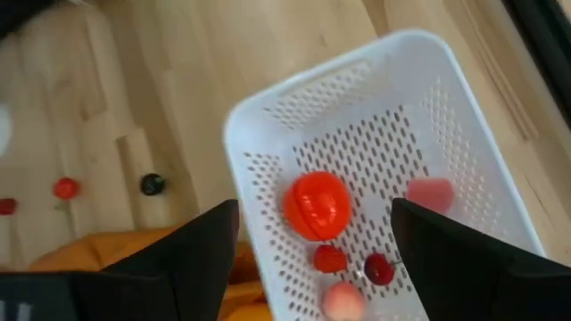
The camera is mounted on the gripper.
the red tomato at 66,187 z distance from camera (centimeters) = 34
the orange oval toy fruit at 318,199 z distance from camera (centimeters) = 21
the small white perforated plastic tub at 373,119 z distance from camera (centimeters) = 25
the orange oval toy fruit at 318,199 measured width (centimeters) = 5
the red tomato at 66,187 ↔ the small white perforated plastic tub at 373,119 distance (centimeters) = 35
